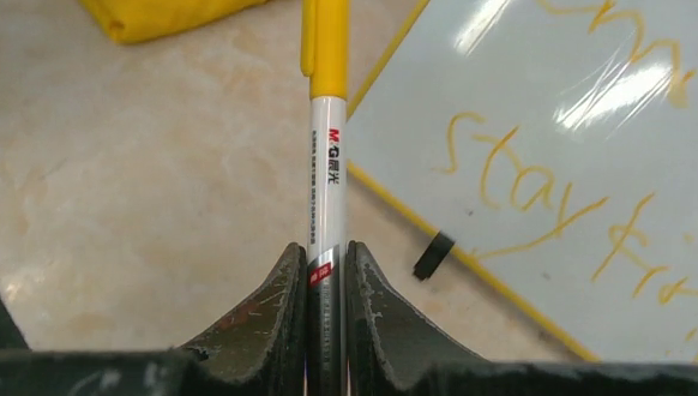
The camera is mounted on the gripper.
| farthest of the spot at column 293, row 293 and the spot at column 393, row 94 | The spot at column 393, row 94. |
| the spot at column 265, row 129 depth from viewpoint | 0.39 m. |
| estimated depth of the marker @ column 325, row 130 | 0.14 m. |
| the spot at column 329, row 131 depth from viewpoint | 0.14 m. |
